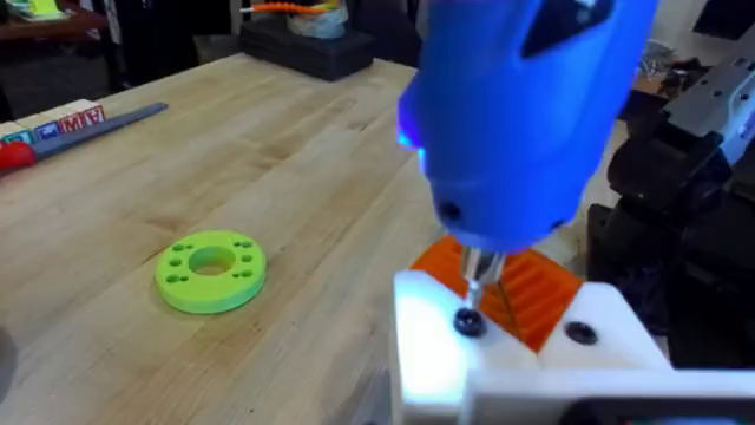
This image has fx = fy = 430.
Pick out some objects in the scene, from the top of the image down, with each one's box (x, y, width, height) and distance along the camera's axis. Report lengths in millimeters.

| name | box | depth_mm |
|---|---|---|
| black box | [239, 17, 135, 64] | 832 |
| wooden letter block | [65, 99, 40, 27] | 549 |
| knife with red handle | [0, 103, 168, 69] | 467 |
| wooden letter block | [58, 112, 28, 20] | 530 |
| wooden letter block | [17, 113, 46, 29] | 502 |
| lime green plastic disc | [156, 230, 111, 84] | 378 |

